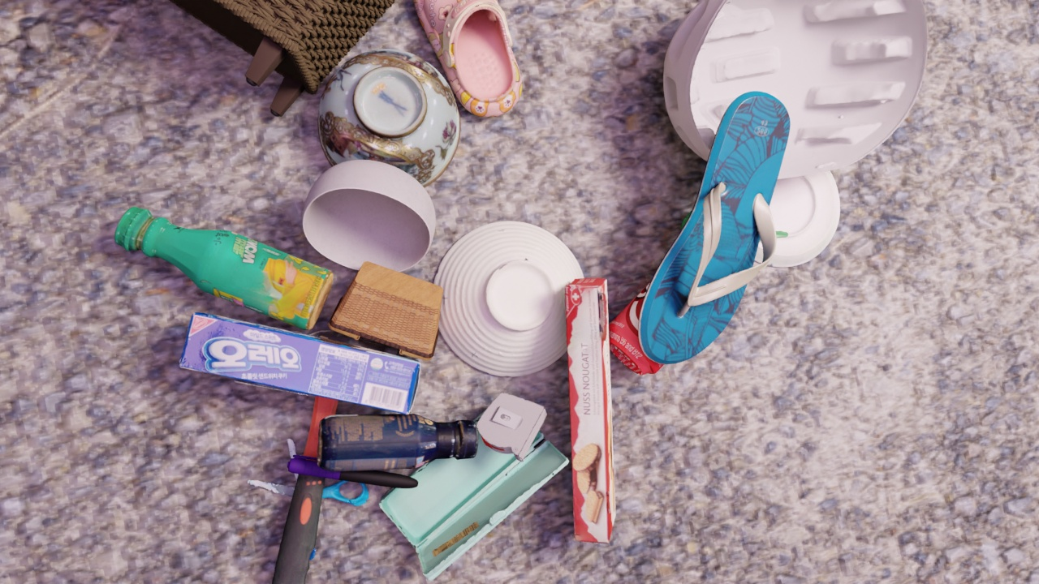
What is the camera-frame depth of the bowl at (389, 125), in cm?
78.6
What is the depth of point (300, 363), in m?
0.72
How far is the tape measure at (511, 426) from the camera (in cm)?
78.7
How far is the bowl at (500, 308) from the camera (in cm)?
81.1
